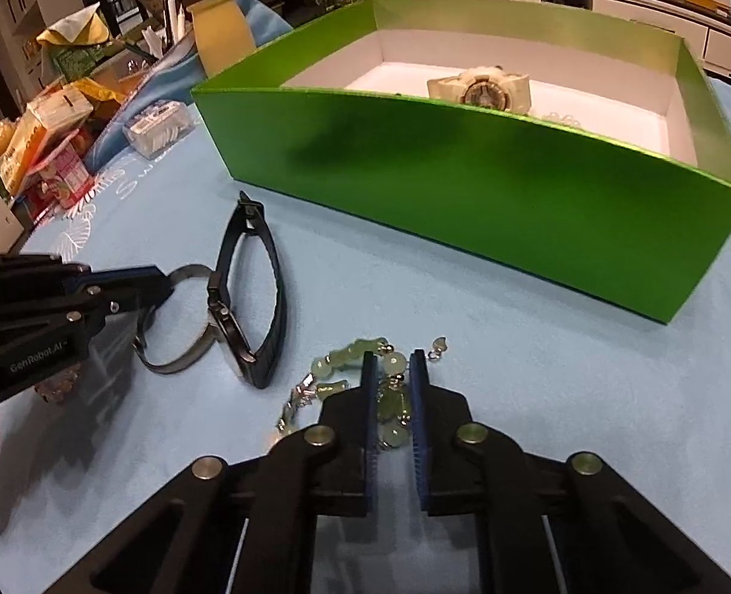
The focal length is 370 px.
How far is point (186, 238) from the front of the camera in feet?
0.703

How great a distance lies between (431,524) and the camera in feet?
0.340

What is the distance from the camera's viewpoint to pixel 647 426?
100mm

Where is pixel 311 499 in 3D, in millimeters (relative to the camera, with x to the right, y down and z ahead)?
(-12, 42, 68)

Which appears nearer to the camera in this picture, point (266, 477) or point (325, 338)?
point (266, 477)

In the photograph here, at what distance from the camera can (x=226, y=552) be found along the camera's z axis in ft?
0.199

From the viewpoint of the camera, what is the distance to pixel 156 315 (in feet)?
0.596

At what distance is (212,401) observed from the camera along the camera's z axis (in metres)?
0.146

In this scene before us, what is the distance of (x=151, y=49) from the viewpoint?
36.6cm

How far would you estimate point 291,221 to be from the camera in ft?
0.658

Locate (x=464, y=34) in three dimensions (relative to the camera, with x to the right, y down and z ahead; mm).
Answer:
(79, -218, 247)

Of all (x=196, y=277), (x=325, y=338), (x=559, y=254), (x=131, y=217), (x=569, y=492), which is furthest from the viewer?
(x=131, y=217)

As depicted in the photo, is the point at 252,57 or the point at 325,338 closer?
the point at 325,338

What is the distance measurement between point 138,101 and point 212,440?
1.288 feet

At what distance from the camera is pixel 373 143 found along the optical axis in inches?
5.51

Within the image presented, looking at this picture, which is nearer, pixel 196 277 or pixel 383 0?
pixel 196 277

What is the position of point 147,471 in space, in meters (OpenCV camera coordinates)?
(-0.097, 0.078, 0.130)

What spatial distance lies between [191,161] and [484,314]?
0.267 m

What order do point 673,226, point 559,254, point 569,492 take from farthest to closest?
1. point 559,254
2. point 673,226
3. point 569,492

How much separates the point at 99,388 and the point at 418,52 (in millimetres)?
358

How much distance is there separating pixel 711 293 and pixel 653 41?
188 mm

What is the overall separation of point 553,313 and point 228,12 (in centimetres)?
43.3
